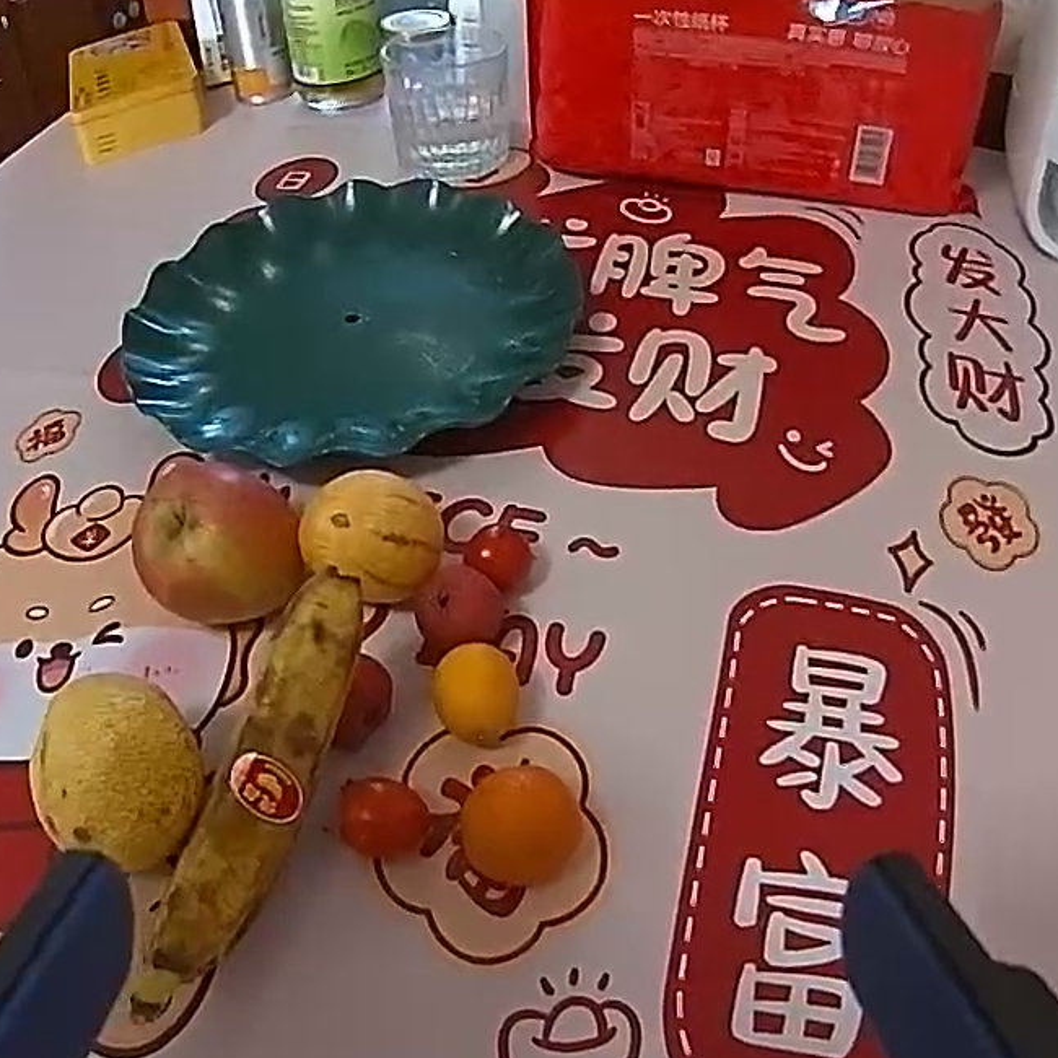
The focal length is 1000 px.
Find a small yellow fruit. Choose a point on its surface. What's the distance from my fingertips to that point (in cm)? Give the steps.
Where the fingertips would meet: at (496, 859), depth ~ 12.9 cm
Small yellow fruit: at (368, 534), depth ~ 36.6 cm
Ahead = object depth - fingertip depth = 36.6 - 12.9 = 23.7 cm
Right of the fingertips ~ -4.5 cm
Down from the fingertips ~ -5.5 cm
Total distance = sqrt(ahead**2 + right**2 + down**2) = sqrt(23.7**2 + (-4.5)**2 + (-5.5)**2) = 24.7 cm
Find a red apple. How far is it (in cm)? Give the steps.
Location: (210, 539)
Edges: (197, 624), (242, 471)
Span in the image = sqrt((242 - 197)**2 + (624 - 471)**2) = 159 px
Real span ~ 6.1 cm
Distance from the camera = focal length * real span / span in the image = 1000 * 6.1 / 159 = 38.4 cm
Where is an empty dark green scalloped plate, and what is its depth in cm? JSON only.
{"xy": [355, 345], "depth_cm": 49.8}
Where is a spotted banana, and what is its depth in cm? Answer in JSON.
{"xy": [262, 769], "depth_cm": 31.1}
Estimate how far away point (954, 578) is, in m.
0.40
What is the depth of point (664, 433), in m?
0.46
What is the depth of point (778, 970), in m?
0.30
